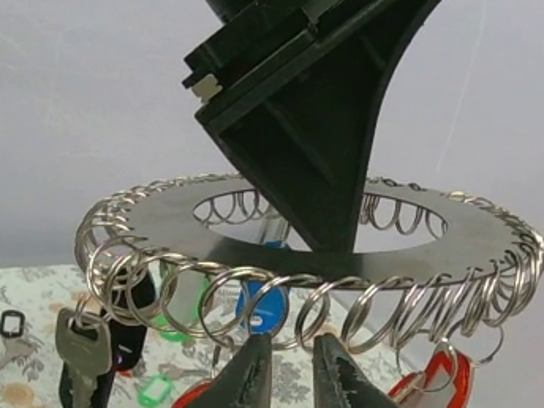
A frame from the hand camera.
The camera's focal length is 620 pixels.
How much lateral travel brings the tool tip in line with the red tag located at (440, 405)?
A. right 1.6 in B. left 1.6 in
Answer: A. right 1.6 in
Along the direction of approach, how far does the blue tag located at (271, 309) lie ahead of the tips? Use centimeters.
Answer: 1.0 cm
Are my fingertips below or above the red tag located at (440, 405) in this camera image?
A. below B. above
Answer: B. above
